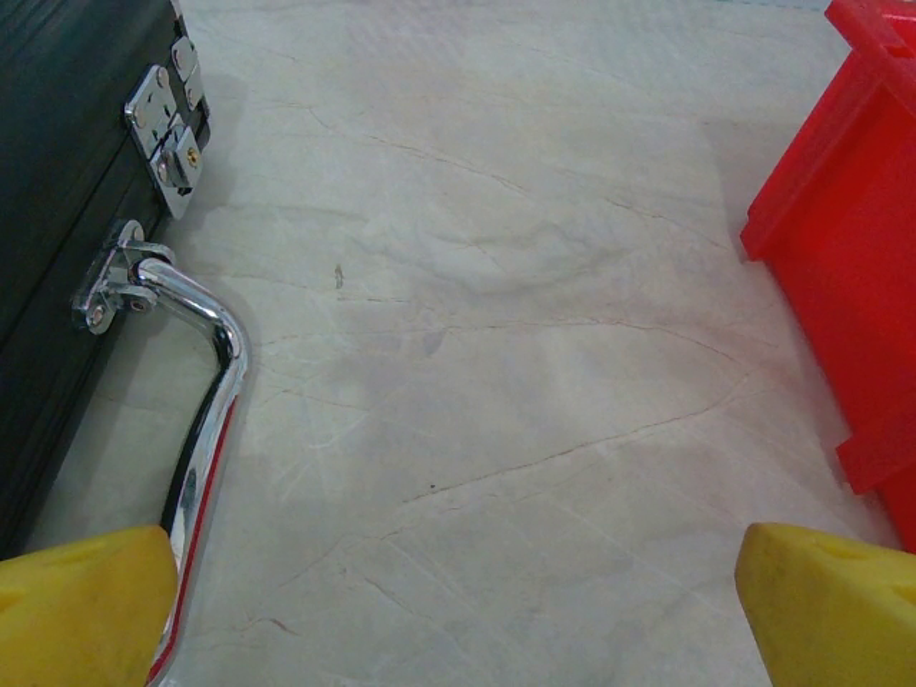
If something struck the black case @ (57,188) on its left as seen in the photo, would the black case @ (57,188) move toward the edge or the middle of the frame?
the middle

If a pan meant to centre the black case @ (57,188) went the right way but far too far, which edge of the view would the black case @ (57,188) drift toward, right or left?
right

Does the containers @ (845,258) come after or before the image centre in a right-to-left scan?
before

